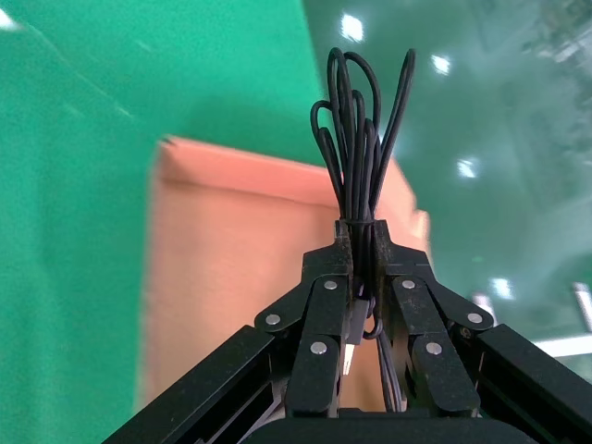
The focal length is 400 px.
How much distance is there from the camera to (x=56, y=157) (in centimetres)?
29.2

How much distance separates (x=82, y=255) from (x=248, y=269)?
0.115 metres

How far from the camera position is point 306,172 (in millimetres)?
348

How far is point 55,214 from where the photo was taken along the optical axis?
0.278m

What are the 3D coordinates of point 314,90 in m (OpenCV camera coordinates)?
(0.022, -0.150, 0.460)

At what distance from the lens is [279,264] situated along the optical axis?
1.139ft

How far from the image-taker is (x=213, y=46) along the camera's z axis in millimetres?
402

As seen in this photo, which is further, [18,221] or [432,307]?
[18,221]

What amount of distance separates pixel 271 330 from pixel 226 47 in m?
0.376

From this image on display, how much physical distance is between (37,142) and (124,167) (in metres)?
0.055

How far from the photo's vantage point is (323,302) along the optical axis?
0.344ft

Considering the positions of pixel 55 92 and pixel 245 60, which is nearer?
pixel 55 92

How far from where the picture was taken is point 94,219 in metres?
0.288

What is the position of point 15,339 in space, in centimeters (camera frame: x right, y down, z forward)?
(-15.9, 6.7, 24.2)

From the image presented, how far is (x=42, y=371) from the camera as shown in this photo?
24.3 centimetres

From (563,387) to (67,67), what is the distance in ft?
1.196

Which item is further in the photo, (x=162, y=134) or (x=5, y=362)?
(x=162, y=134)

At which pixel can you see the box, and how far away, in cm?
[215,241], 32.5 cm
